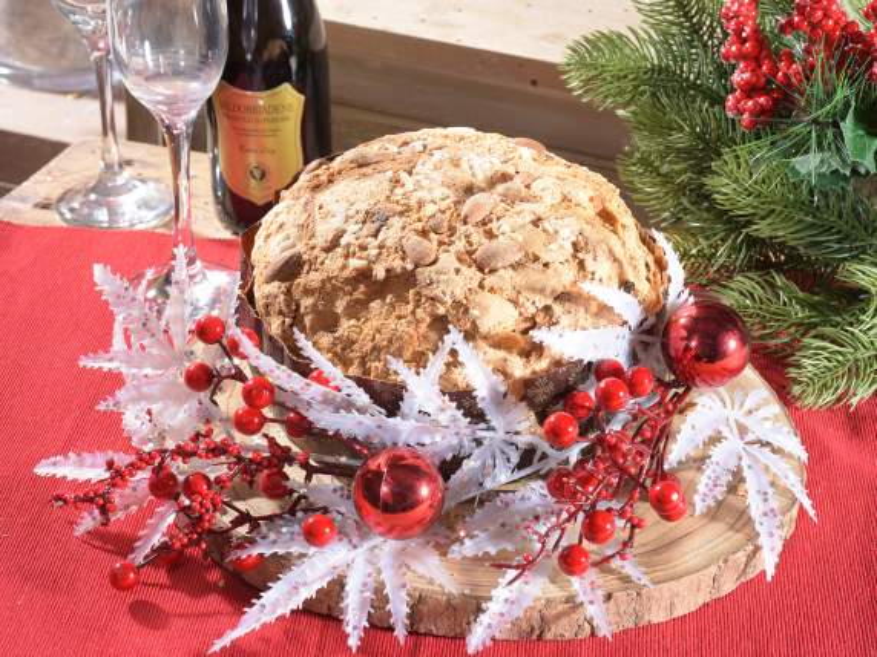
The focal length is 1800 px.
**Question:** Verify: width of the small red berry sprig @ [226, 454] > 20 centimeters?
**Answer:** No.

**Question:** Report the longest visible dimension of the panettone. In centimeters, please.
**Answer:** 21.5 centimeters.

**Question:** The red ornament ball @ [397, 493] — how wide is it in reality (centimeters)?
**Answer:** 4.5 centimeters.

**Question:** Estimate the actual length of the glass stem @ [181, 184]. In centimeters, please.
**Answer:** 9.4 centimeters.

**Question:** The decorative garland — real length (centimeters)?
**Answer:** 39.1 centimeters.

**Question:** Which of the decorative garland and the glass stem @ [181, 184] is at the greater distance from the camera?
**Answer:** The glass stem.

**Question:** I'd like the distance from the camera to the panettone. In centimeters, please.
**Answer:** 94.9 centimeters.

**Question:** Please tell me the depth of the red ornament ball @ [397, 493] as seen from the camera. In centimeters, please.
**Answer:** 87.8 centimeters.

